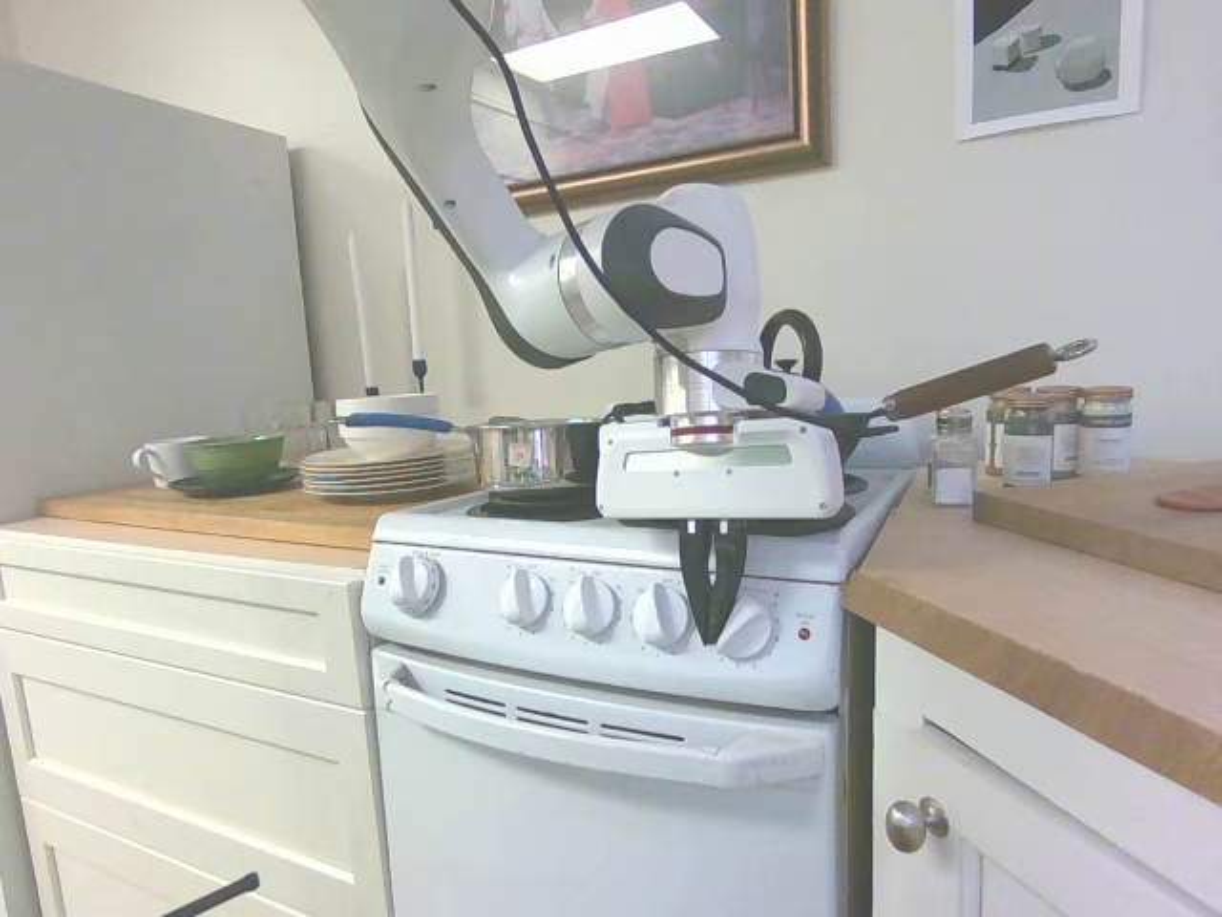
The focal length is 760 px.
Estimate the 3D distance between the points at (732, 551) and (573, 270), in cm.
23.9
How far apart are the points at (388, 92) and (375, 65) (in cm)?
1.8
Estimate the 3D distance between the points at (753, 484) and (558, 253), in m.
0.218
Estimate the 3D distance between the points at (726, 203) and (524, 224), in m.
0.153
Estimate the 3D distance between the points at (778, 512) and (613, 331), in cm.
17.7
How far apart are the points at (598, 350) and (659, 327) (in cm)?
6.2
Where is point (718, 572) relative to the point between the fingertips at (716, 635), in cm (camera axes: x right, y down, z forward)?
0.0, -5.1, -1.3
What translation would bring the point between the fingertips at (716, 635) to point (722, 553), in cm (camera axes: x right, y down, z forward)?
0.2, -6.6, -1.5
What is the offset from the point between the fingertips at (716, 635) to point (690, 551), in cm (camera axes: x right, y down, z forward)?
-2.1, -6.6, 0.0
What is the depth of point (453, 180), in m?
0.523
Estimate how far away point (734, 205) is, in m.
0.569
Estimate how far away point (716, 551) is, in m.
0.582
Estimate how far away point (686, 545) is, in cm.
59.6
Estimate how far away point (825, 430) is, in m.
0.544
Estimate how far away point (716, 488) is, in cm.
57.4
